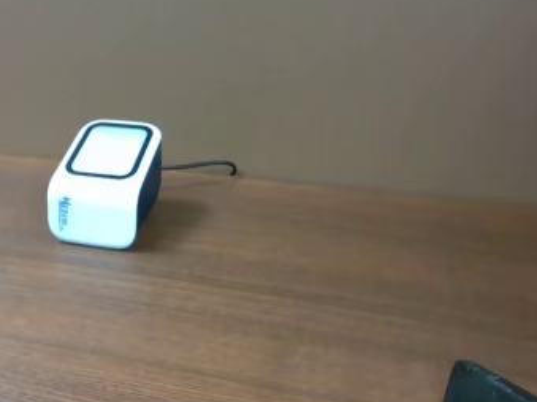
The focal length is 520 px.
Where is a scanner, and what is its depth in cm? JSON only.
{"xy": [105, 187], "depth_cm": 47.0}
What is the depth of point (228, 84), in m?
0.599
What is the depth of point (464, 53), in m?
0.527
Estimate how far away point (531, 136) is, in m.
0.548
